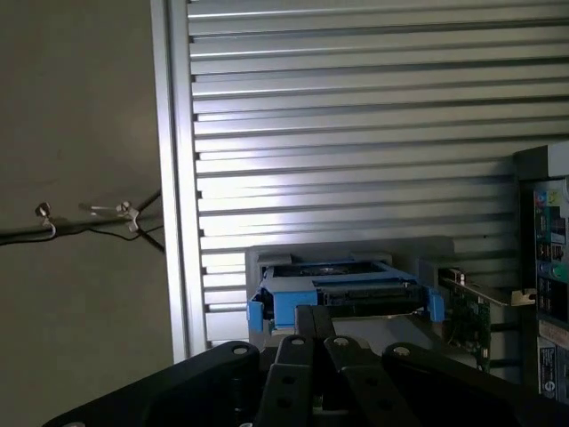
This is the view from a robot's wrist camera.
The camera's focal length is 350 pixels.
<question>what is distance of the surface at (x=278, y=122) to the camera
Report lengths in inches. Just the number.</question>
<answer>14.3</answer>
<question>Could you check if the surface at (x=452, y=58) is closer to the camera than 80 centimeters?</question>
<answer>Yep.</answer>
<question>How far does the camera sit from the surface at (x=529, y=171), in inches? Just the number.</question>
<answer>13.2</answer>
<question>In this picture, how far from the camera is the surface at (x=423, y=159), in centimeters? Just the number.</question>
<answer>36.7</answer>
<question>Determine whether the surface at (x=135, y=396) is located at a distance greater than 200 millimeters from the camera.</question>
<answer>Nope.</answer>
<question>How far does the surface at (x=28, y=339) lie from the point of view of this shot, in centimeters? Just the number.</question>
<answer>124.0</answer>
